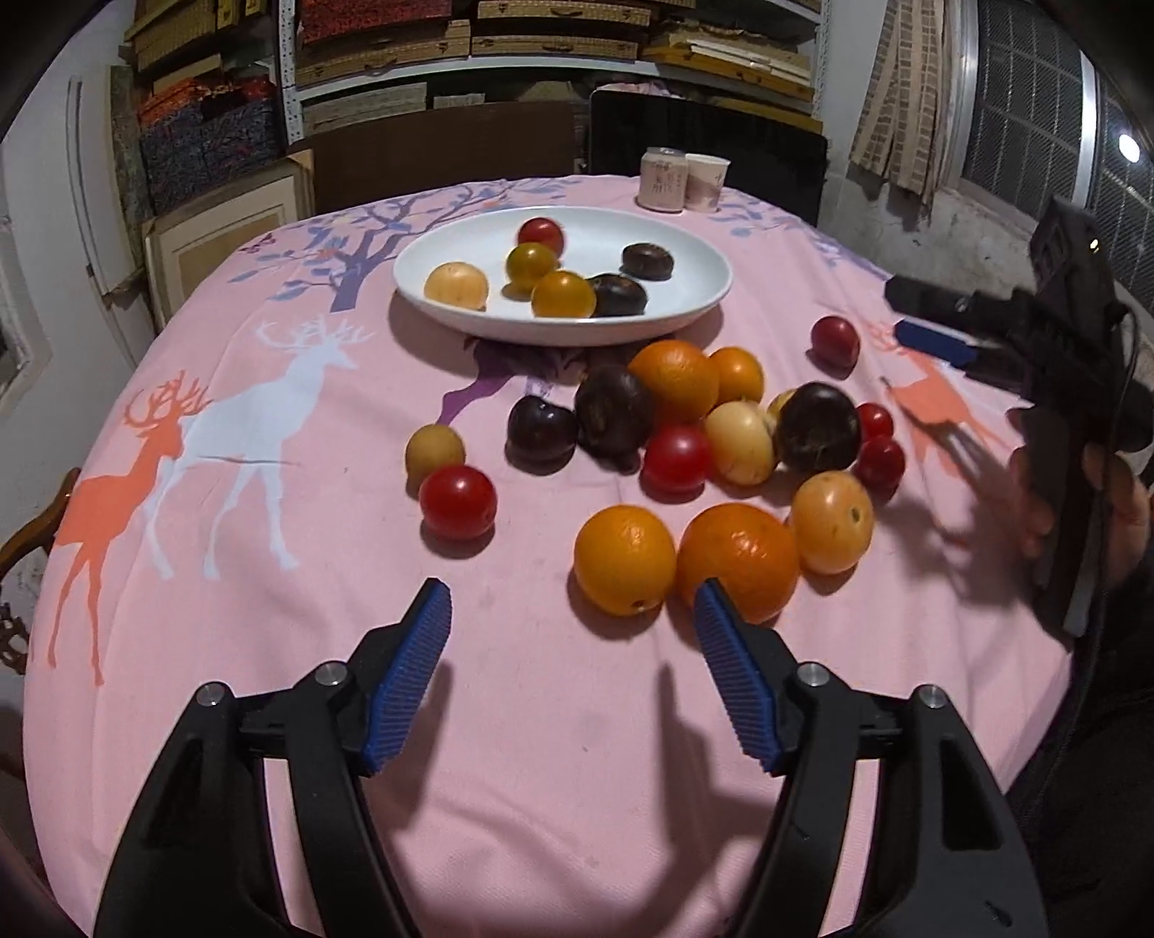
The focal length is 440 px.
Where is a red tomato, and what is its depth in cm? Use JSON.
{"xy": [459, 496], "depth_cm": 16.0}
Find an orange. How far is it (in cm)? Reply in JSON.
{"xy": [735, 542], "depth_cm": 13.6}
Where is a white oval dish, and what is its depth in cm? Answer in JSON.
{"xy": [482, 242], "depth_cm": 36.3}
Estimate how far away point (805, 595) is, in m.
0.157
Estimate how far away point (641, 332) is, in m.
0.242
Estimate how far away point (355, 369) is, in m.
0.249
